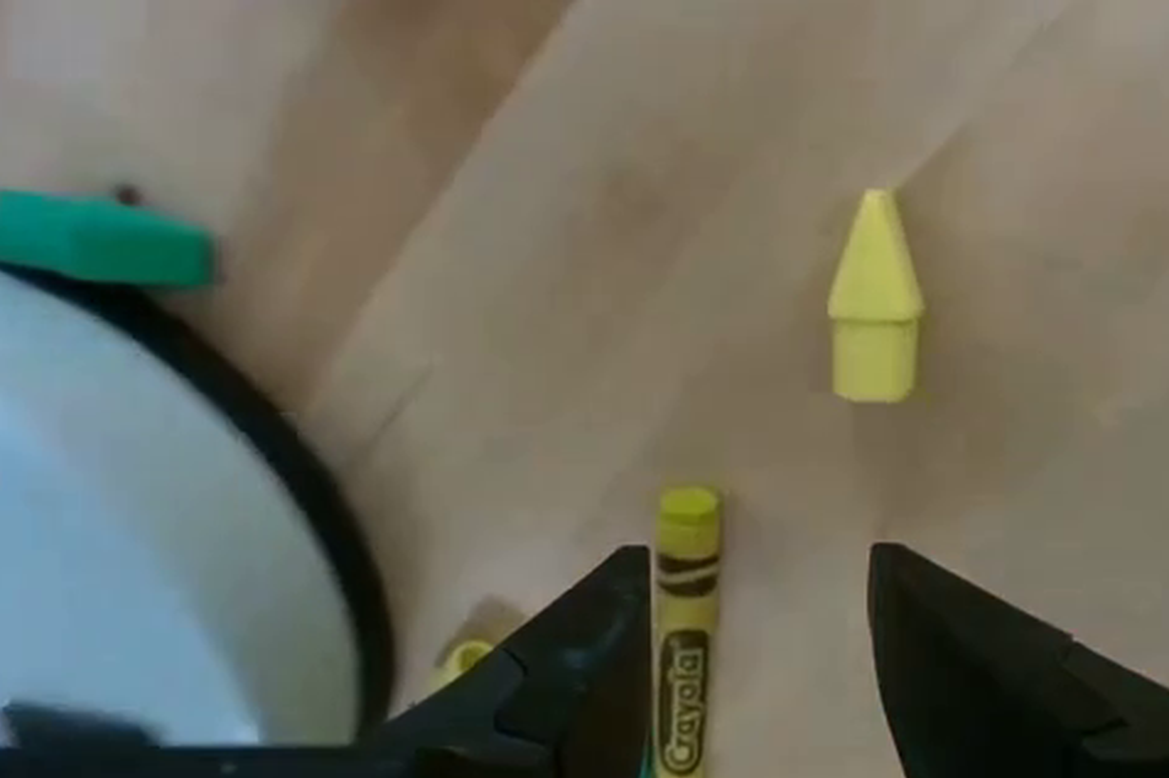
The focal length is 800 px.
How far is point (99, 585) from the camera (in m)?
0.093
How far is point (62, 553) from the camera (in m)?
0.092
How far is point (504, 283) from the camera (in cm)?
10.0
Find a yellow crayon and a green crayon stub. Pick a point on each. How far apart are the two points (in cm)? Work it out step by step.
Yellow crayon: at (683, 695), depth ~ 11.9 cm
Green crayon stub: at (92, 244), depth ~ 9.4 cm
Offset in the image plane ~ 9.4 cm
Depth offset = 11.9 - 9.4 = 2.5 cm
Total distance = sqrt(offset in the image plane**2 + depth offset**2) = sqrt(9.4**2 + 2.5**2) = 9.7 cm
